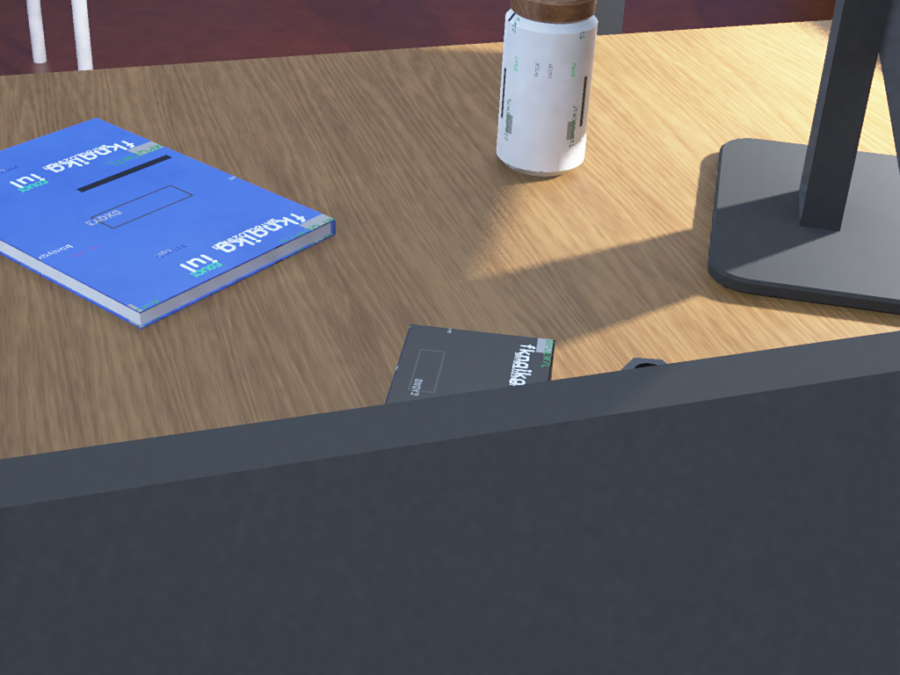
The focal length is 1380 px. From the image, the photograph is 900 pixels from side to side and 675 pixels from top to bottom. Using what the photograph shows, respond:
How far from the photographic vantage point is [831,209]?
0.863 meters

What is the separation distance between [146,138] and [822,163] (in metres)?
0.459

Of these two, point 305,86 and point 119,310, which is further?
point 305,86

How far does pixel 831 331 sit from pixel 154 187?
0.425 m

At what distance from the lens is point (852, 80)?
0.819 meters

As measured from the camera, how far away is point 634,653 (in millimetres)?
431

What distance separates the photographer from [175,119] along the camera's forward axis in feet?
3.276

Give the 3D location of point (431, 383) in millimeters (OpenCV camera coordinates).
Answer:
(-8, 19, 582)

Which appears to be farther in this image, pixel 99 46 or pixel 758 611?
pixel 99 46

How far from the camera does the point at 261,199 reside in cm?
86.7

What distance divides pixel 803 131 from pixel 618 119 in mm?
139

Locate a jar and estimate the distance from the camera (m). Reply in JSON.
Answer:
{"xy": [546, 84], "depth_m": 0.902}

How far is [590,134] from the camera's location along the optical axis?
39.69 inches

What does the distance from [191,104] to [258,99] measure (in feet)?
0.166

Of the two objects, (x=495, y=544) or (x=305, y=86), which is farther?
(x=305, y=86)

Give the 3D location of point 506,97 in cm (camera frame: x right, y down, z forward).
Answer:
(3.8, -16.1, 92.3)

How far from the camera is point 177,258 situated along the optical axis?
797 millimetres

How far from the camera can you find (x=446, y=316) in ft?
2.547
